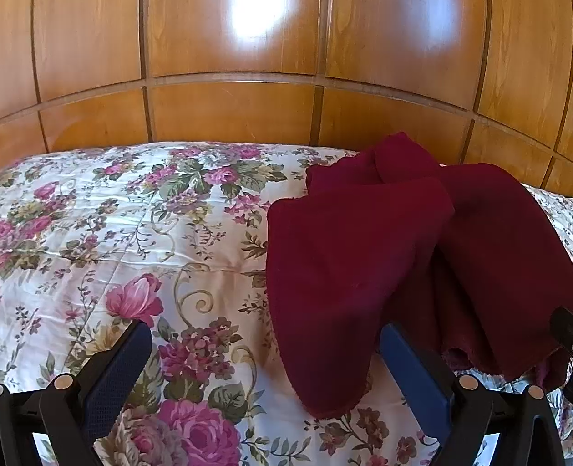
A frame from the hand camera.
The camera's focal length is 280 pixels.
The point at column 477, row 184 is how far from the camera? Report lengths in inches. About 8.4 inches
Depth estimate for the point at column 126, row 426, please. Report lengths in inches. About 5.1 inches
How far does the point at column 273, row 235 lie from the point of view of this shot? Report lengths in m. About 0.171 metres
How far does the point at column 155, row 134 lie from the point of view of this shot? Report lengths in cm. About 59.6 centimetres
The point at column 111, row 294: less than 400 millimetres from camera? Yes
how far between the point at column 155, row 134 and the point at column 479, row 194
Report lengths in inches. About 25.7 inches
